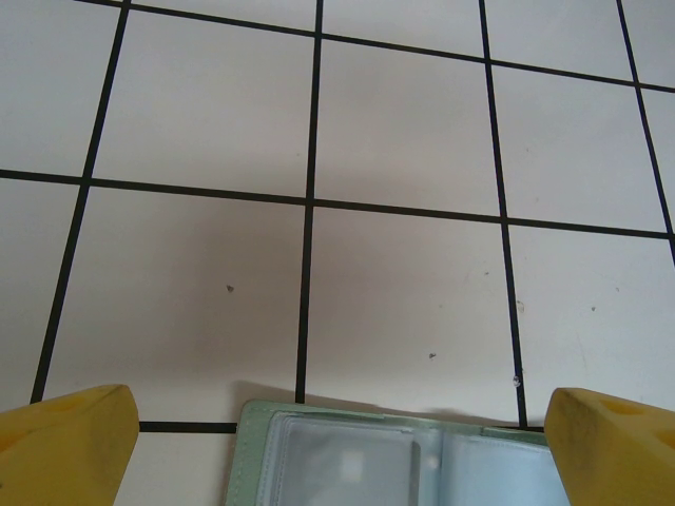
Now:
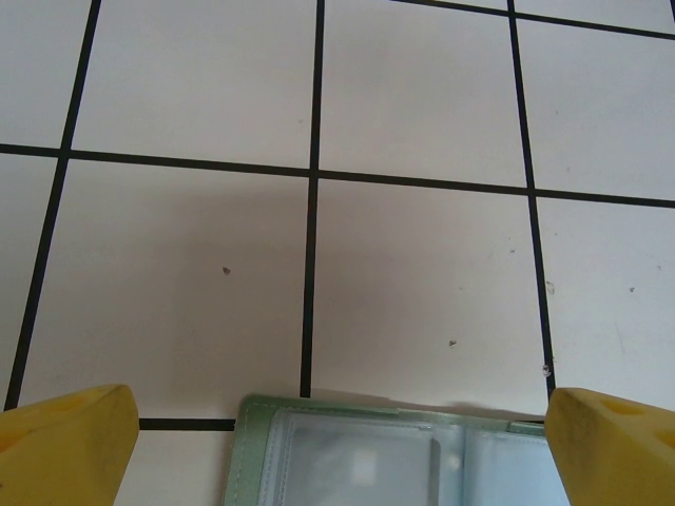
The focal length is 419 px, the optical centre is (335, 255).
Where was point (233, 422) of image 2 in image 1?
[235, 425]
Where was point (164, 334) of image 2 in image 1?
[173, 345]
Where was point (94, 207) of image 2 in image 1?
[112, 229]
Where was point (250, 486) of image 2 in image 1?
[249, 483]
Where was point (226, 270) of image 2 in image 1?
[229, 288]
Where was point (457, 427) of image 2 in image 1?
[435, 431]
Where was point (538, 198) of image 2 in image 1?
[510, 226]
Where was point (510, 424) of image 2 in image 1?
[484, 428]
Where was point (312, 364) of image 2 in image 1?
[306, 373]
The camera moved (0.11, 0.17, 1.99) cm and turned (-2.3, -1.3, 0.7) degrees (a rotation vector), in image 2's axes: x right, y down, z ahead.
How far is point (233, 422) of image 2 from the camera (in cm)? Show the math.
In image 1: (235, 425)
Lens distortion: small
Without the rotation = (235, 425) rotated by (2.3, 1.3, -0.7) degrees = (248, 406)
Shift in y = 406 - 422 = -16 px
Pixels from centre = 406 - 255 = 151 px
Depth = (focal length × move down - pixels from centre × move ahead) / shift = (419 × 0.17 - 151 × 1.99) / (-16) = (71.23 - 300.49) / (-16) = -229.26 / (-16) = 14.3 cm
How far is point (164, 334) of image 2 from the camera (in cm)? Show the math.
In image 1: (173, 345)
Lens distortion: small
Without the rotation = (173, 345) rotated by (2.3, 1.3, -0.7) degrees = (186, 329)
Shift in x = 186 - 164 = 22 px
Pixels from centre = 186 - 335 = -149 px
Depth = (focal length × move right - pixels from centre × move ahead) / shift = (419 × 0.11 - (-149) × 1.99) / 22 = (46.09 - (-296.51)) / 22 = 342.6 / 22 = 15.6 cm
